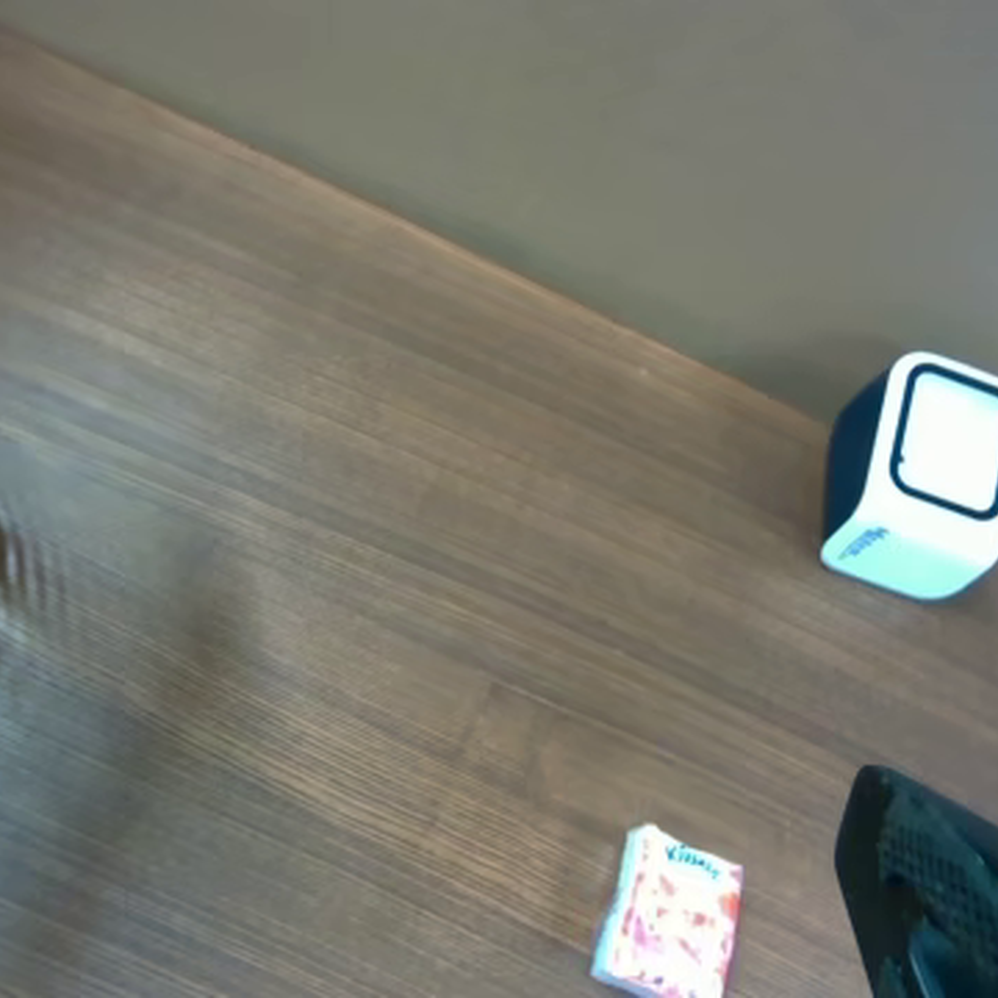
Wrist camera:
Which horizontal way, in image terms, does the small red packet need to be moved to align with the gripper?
left
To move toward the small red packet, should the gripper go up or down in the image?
down
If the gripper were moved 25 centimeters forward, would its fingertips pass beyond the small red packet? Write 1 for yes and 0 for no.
1
